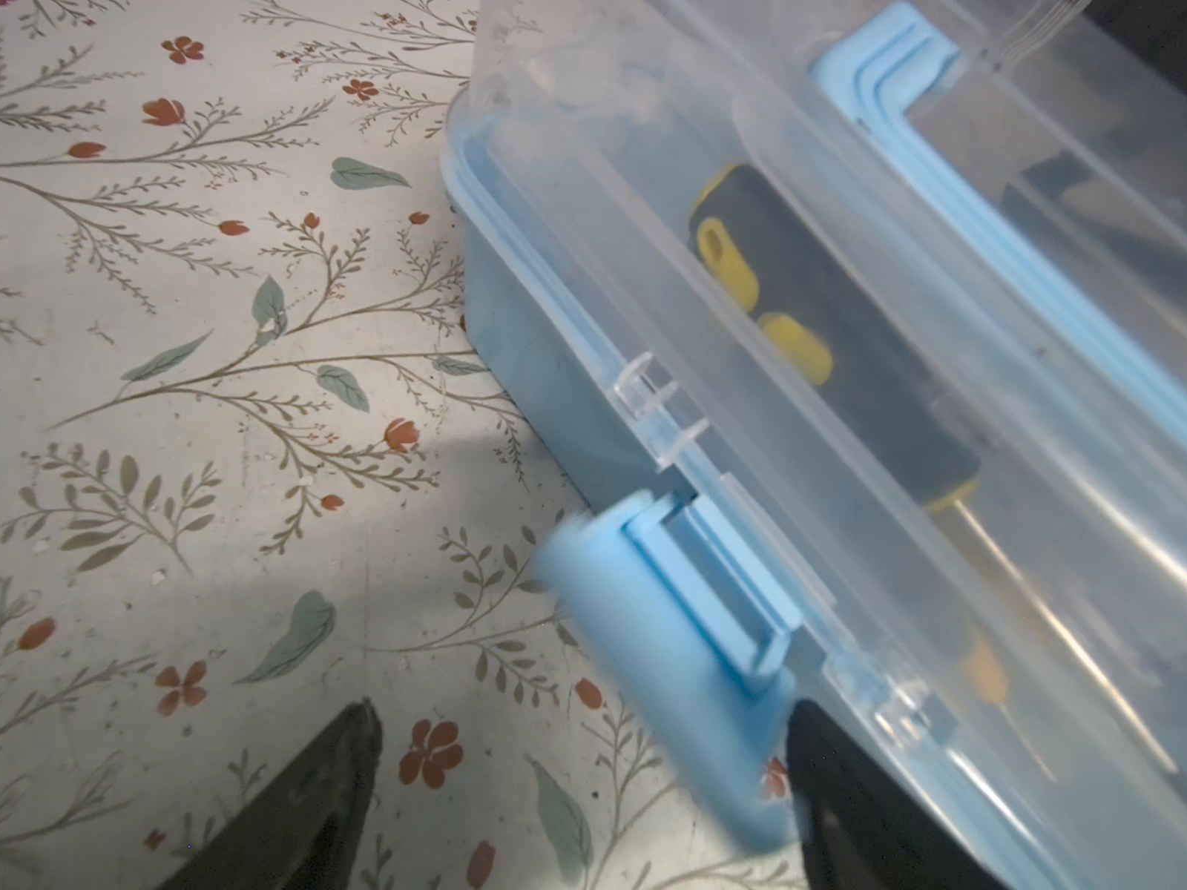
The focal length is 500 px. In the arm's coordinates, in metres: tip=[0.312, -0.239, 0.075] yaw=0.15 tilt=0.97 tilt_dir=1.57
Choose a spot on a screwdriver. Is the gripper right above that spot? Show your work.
Screwdriver: pixel (814, 331)
Where the gripper would land: (527, 732)
Offset right in the image ≈ 0.039 m
Offset up in the image ≈ 0.066 m
Image right, in the arm's axes = (cos(yaw), sin(yaw)) = (cos(0.15), sin(0.15)) = (0.989, 0.149)
Image up, in the arm's axes = (-sin(yaw), cos(yaw)) = (-0.149, 0.989)
Move = offset right * image right + offset up * image up = 0.039 * (0.989, 0.149) + 0.066 * (-0.149, 0.989) = (0.029, 0.071) m
Goal = tip + move = (0.312, -0.239) + (0.029, 0.071) = (0.341, -0.168) m
Length of the move = sqrt(0.029^2 + 0.071^2) = 0.077 m
Lined up (within 0.02 m)? 0.077 >= 0.02, so no
